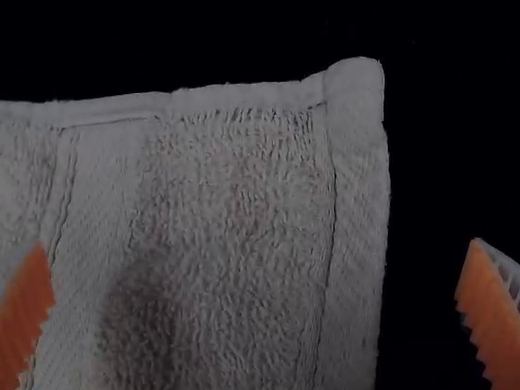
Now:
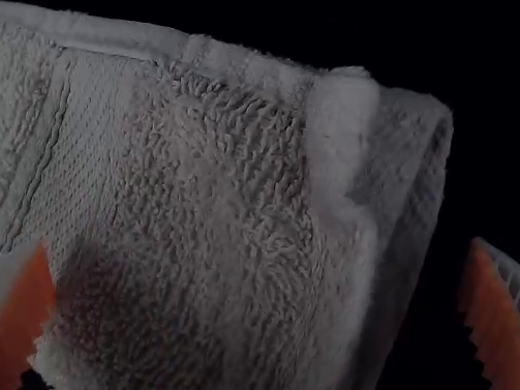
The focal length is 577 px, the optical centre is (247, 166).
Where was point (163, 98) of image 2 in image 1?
moved
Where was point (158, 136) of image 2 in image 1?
moved
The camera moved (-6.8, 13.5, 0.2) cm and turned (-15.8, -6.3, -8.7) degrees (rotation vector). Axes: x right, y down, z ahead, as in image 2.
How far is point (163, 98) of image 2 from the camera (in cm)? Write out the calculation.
In image 1: it moved, so can't triangulate
Estimated depth ≈ 13.7 cm
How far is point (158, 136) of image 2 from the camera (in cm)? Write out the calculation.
In image 1: it moved, so can't triangulate
Estimated depth ≈ 13.5 cm
